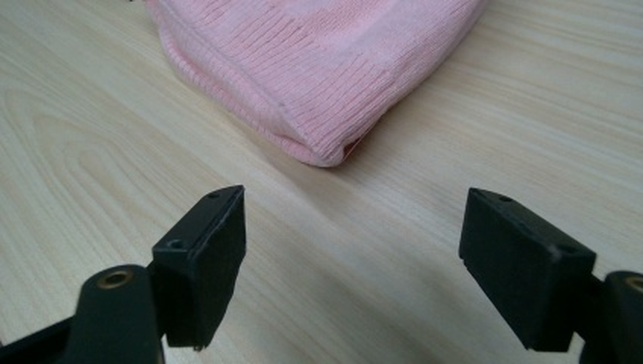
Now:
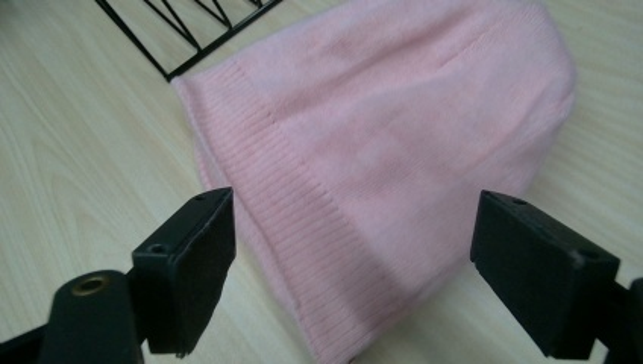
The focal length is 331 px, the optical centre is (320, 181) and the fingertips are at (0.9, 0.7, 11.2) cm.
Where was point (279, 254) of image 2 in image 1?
[259, 79]
